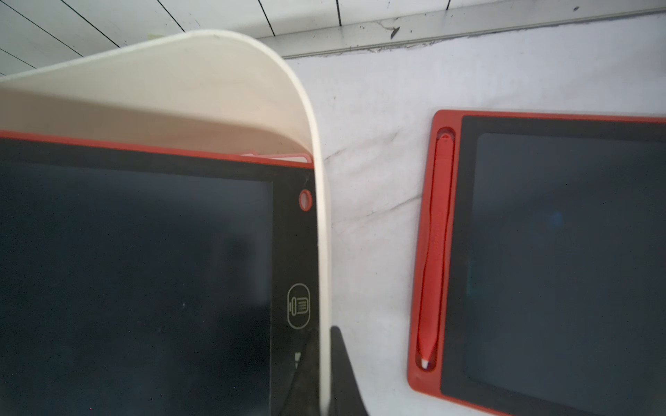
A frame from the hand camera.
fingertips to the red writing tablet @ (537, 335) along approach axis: 11 millimeters
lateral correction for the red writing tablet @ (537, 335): Right
